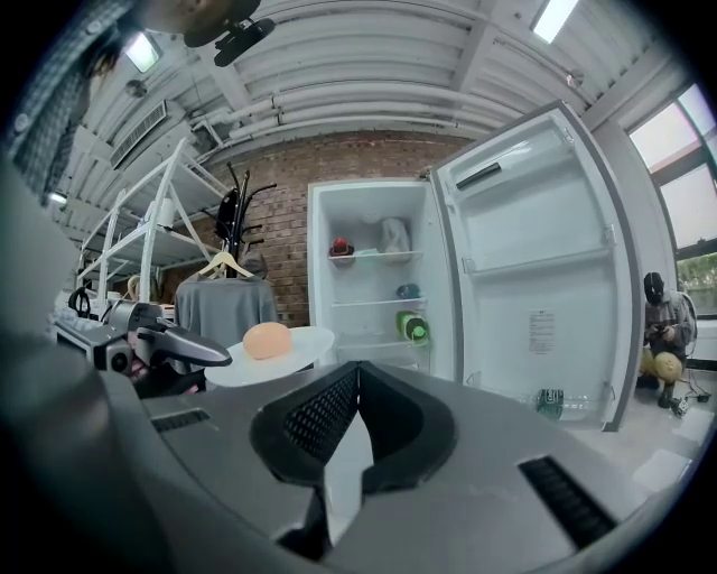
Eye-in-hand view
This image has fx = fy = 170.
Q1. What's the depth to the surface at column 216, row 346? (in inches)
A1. 6

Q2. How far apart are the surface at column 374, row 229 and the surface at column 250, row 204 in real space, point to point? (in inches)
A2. 43

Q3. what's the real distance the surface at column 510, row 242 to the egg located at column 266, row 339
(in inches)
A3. 21

